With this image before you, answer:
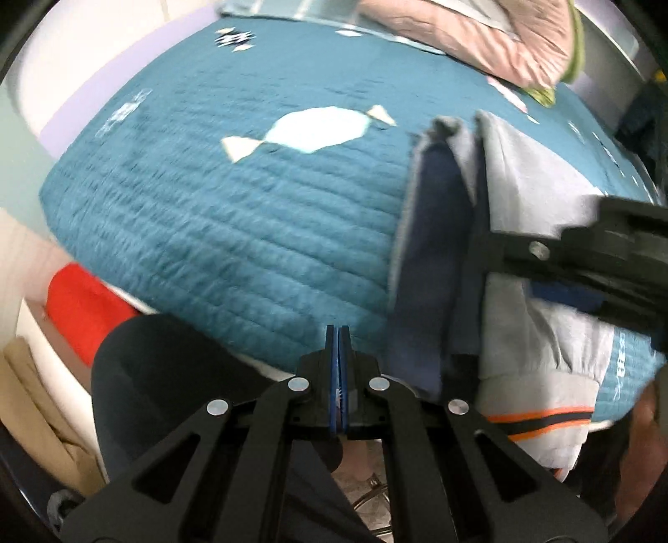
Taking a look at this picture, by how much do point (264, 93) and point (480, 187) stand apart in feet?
0.816

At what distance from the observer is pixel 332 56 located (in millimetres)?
286

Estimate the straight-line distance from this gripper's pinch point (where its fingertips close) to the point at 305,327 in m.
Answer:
0.035

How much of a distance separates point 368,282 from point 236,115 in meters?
0.216

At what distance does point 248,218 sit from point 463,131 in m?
0.202

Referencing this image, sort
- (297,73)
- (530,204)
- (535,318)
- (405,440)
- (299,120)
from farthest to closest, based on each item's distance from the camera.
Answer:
(297,73), (299,120), (530,204), (535,318), (405,440)

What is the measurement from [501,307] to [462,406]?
0.313 feet

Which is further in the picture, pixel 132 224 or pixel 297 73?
pixel 297 73

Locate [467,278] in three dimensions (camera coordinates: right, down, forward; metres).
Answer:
(0.084, 0.006, 0.147)

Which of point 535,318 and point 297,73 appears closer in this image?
point 535,318

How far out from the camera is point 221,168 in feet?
0.640

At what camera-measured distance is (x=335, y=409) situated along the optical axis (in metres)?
0.071

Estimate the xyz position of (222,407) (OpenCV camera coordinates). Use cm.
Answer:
(-3.4, 4.2, 6.4)

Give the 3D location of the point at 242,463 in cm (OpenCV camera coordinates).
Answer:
(-2.1, 4.5, 4.4)

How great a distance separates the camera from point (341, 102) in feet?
0.790

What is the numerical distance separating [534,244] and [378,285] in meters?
0.108

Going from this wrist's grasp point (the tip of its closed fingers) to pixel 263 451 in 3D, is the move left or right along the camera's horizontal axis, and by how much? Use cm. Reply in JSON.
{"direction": "left", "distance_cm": 1.7}

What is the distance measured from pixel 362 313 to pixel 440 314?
0.050m

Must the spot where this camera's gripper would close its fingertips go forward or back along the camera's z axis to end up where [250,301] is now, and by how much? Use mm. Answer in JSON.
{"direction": "forward", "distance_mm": 32}

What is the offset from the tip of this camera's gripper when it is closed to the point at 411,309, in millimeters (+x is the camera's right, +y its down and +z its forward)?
(46, -10, 17)

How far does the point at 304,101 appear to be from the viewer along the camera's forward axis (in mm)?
236

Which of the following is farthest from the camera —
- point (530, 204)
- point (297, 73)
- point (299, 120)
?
point (297, 73)

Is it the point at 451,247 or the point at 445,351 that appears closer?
the point at 445,351

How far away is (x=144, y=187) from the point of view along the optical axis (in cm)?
18.1

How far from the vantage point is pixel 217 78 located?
0.243 m

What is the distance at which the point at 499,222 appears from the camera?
145 millimetres

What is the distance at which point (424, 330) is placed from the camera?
141 millimetres
